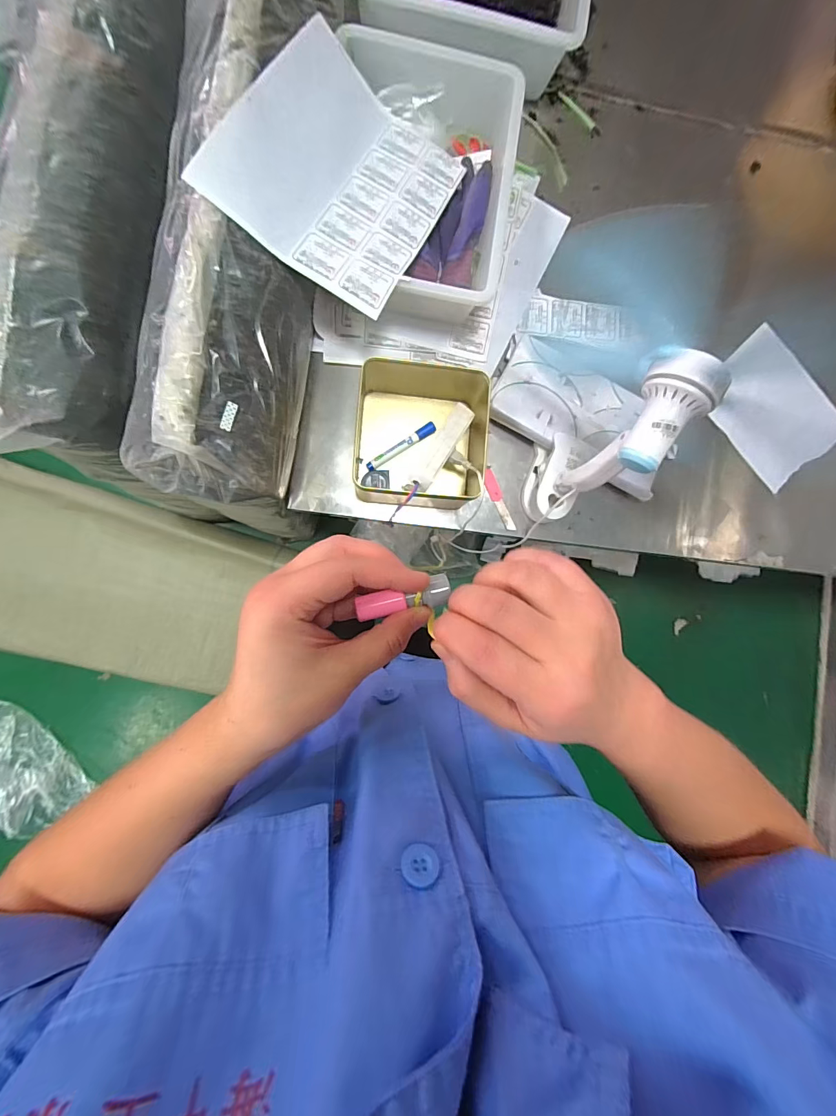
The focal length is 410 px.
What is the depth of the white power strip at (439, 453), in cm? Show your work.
Edges: (467, 407), (413, 485)
Real size parallel to the image plane ≈ 14.0 cm
Size in pixels = sqrt((467 - 413)^2 + (485 - 407)^2) = 95 px
Distance from the camera = focal length * real size / size in pixels = 410 * 14.0 / 95 = 60.4 cm
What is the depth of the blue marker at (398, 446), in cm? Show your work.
Edges: (365, 469), (435, 425)
Real size parallel to the image plane ≈ 13.4 cm
Size in pixels = sqrt((435 - 365)^2 + (469 - 425)^2) = 83 px
Distance from the camera = focal length * real size / size in pixels = 410 * 13.4 / 83 = 66.2 cm
